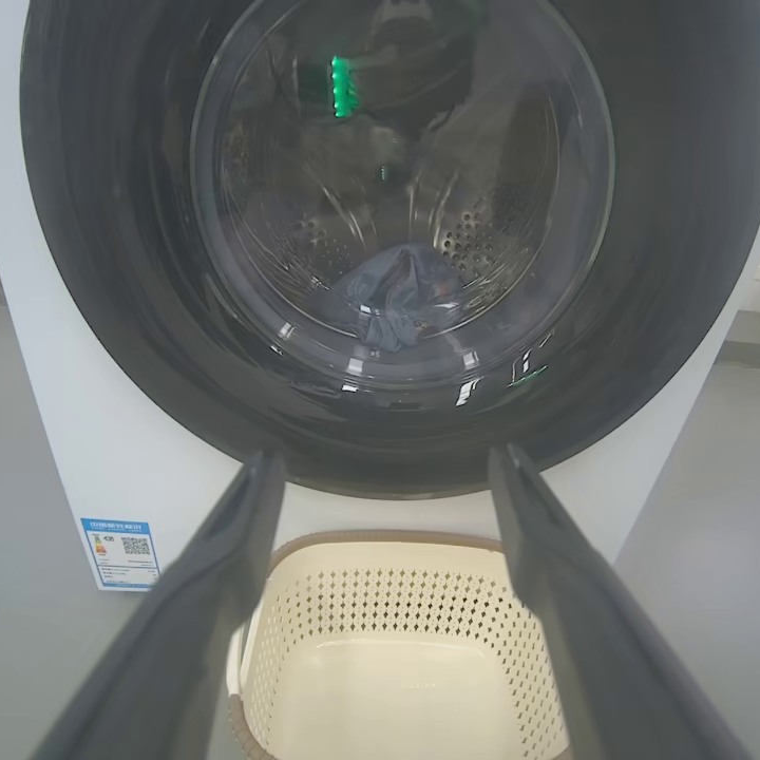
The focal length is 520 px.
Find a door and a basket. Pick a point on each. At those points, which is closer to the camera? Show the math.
Door: at (675, 265), depth ~ 36.2 cm
Basket: at (402, 616), depth ~ 58.0 cm
Compare the depths: 36.2 < 58.0
Answer: door
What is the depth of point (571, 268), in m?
0.394
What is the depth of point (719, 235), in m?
0.349
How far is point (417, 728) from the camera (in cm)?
51.1
